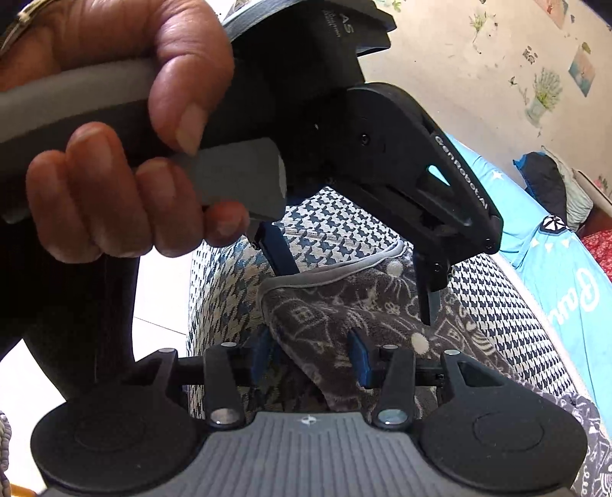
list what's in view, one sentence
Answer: A hand on a black and grey gripper device, dark printed fabric, houndstooth-patterned upholstery, a light blue cover, some cushions and a wall with plant pictures.
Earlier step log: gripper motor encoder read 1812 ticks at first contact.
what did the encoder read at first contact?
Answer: 1812 ticks
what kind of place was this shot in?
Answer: Indoor room, looks like a home
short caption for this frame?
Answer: Gripper device closing on patterned fabric
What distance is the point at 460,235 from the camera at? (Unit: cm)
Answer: 10.3 centimetres.
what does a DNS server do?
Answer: Translates domain names to IP addresses
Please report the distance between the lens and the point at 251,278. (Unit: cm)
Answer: 22.6 centimetres.
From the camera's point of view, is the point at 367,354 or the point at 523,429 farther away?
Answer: The point at 367,354.
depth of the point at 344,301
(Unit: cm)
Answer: 19.3 centimetres.
